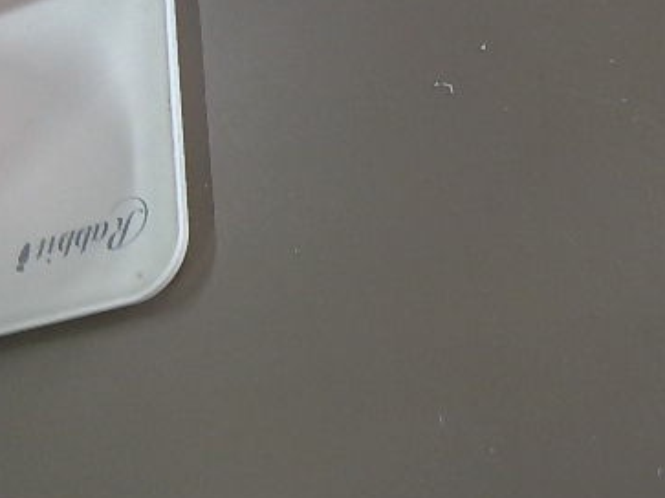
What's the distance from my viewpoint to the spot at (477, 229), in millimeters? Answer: 390 millimeters
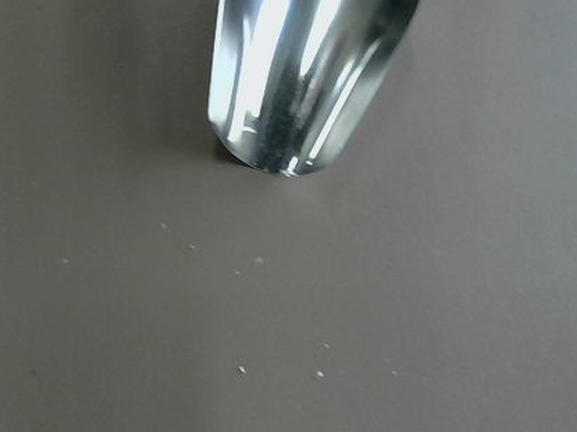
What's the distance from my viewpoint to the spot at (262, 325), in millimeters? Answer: 336 millimeters
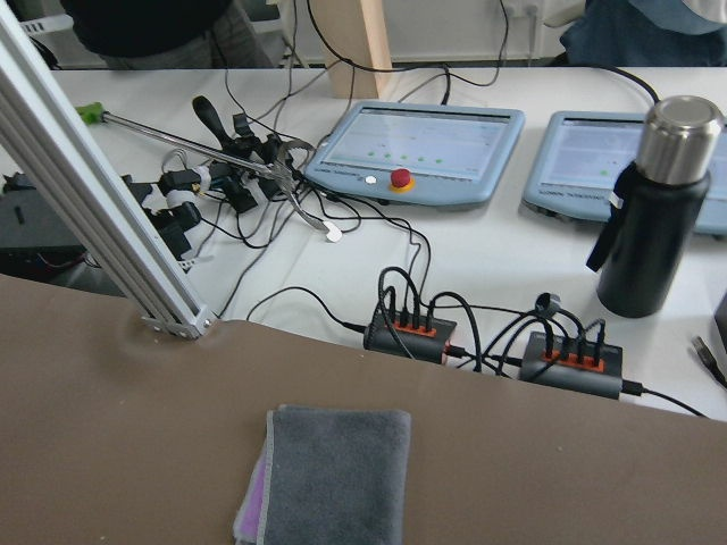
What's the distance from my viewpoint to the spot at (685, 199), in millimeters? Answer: 454 millimeters
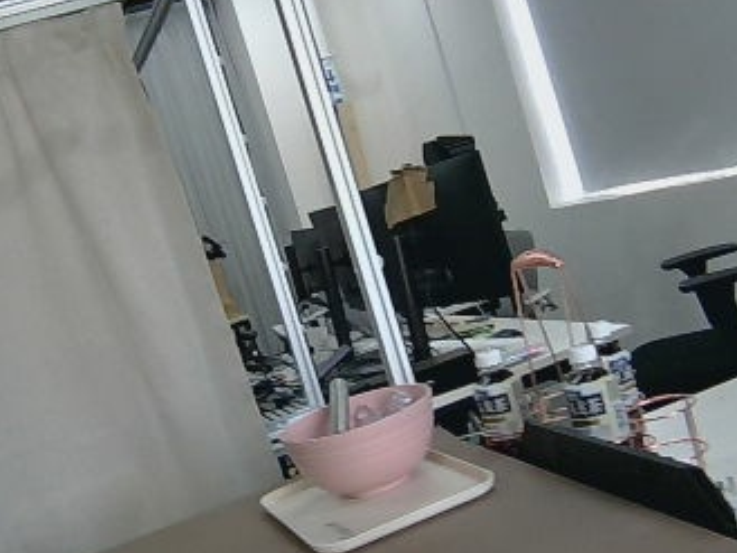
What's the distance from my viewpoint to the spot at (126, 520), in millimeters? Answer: 1931 millimeters
